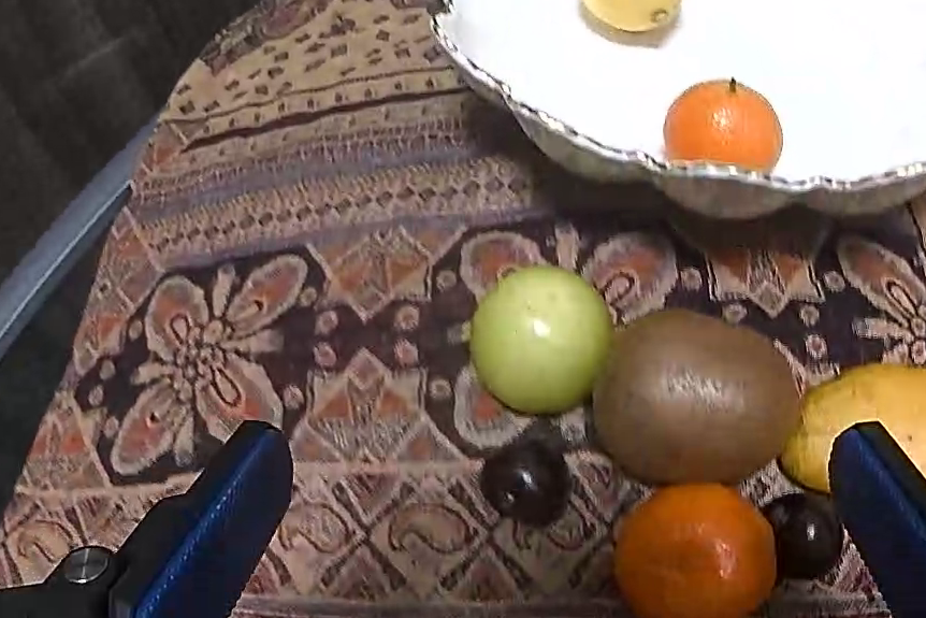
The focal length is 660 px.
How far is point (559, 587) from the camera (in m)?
0.18
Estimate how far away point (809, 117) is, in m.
0.28
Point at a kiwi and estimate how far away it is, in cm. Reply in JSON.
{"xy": [696, 399], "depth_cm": 17.4}
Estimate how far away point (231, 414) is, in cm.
22.2
